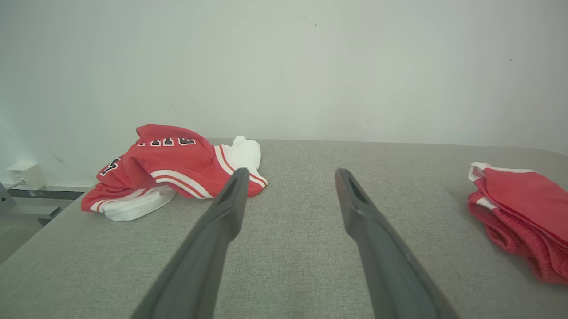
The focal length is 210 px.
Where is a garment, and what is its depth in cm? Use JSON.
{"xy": [172, 163], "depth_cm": 27.3}
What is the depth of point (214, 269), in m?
0.068
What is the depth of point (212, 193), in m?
0.279
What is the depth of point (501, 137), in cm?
67.8
